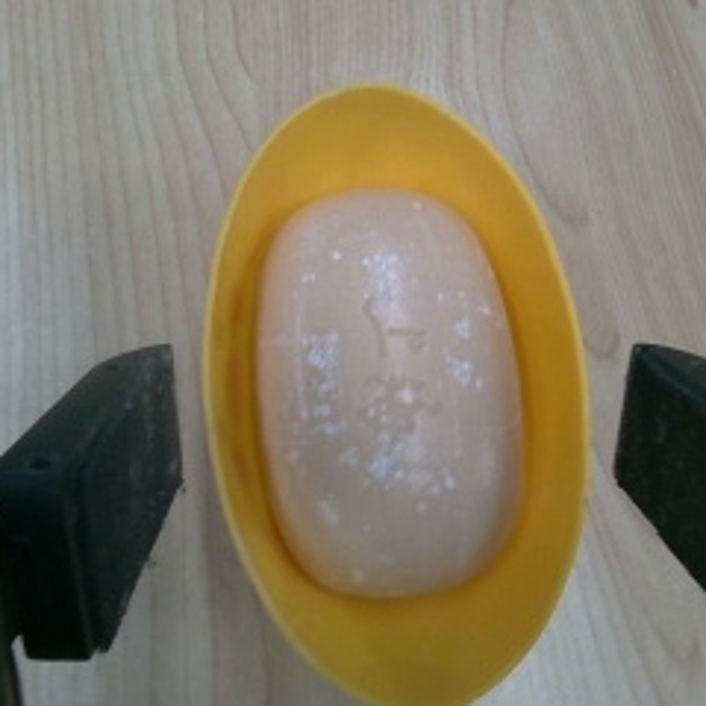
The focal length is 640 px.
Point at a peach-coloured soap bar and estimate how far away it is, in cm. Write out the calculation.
Location: (386, 380)
Edge pixels: (363, 193), (413, 593)
Size in the image = √((413 - 363)² + (593 - 193)²) = 403 px
Actual size ≈ 8.5 cm
Depth = focal length · actual size / size in the image = 640 · 8.5 / 403 = 13.5 cm
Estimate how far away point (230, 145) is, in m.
0.20
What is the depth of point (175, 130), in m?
0.20
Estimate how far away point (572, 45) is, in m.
0.21
